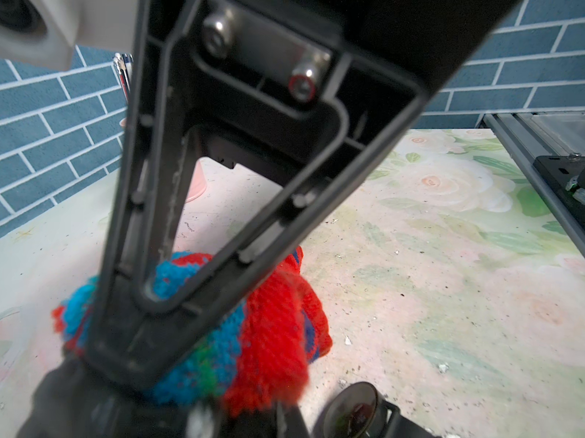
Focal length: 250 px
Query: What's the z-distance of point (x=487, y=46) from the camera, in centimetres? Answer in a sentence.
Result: Point (x=487, y=46) sits 49.3 centimetres from the camera.
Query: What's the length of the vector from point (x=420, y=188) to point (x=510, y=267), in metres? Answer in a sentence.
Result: The Euclidean distance from point (x=420, y=188) to point (x=510, y=267) measures 0.141 metres.
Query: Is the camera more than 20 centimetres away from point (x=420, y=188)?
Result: Yes
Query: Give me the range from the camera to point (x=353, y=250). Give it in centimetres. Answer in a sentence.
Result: The distance between the lens and point (x=353, y=250) is 27.0 centimetres.
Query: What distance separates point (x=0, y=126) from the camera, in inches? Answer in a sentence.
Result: In this image, the depth of point (x=0, y=126) is roughly 13.4 inches.
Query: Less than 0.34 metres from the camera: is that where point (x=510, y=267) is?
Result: Yes
